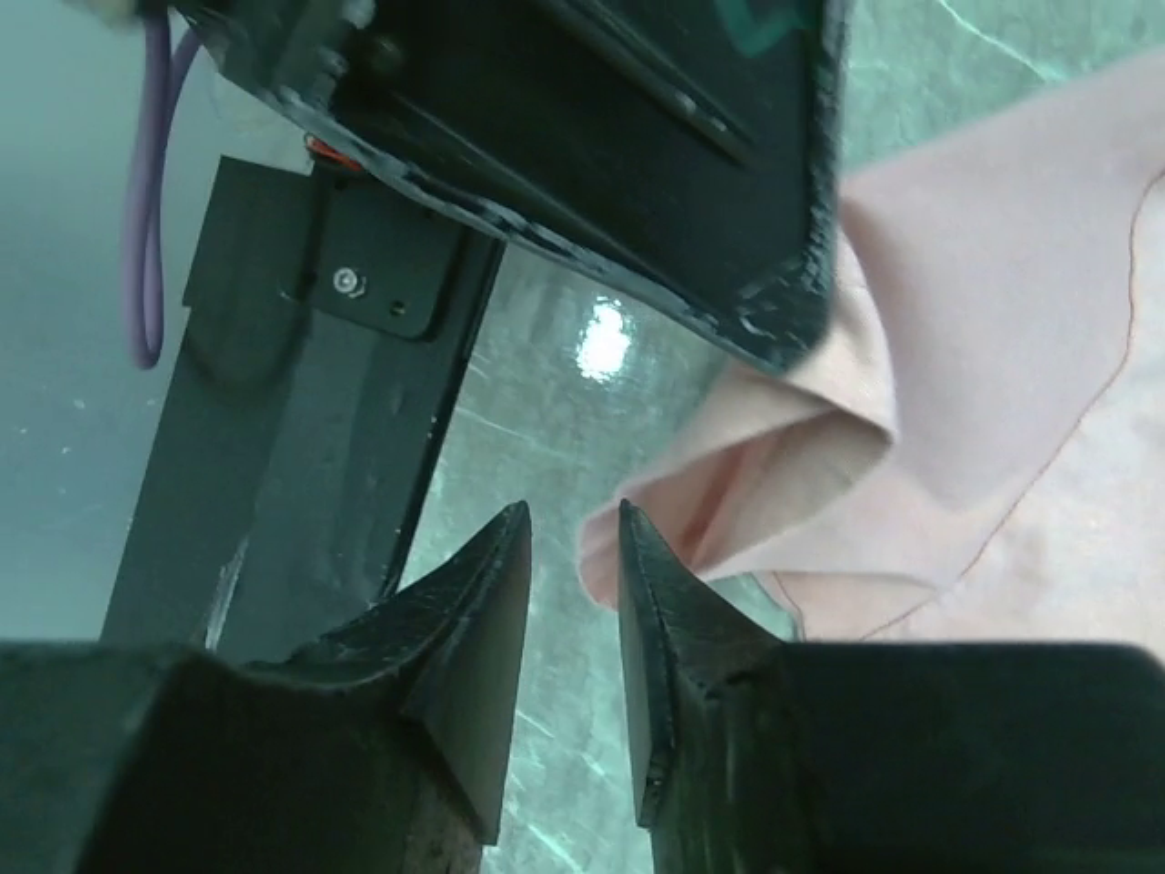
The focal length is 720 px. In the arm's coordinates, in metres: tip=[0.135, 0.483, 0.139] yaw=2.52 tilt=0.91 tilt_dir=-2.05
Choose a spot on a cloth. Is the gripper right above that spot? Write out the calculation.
Cloth: pixel (949, 477)
Going straight down, the gripper lands at: (645, 490)
Gap right in the picture ≈ 0.102 m
Gap up in the picture ≈ 0.005 m
Picture right, in the arm's axes = (cos(yaw), sin(yaw)) = (cos(2.52), sin(2.52)) = (-0.813, 0.582)
Picture up, in the arm's axes = (-sin(yaw), cos(yaw)) = (-0.582, -0.813)
Move = gap right * picture right + gap up * picture up = 0.102 * (-0.813, 0.582) + 0.005 * (-0.582, -0.813) = (-0.086, 0.055) m
Target = tip + move = (0.135, 0.483) + (-0.086, 0.055) = (0.049, 0.538) m
Distance to move = sqrt((-0.086)^2 + 0.055^2) = 0.102 m
Lined up (within 0.02 m)? 0.102 >= 0.02, so no
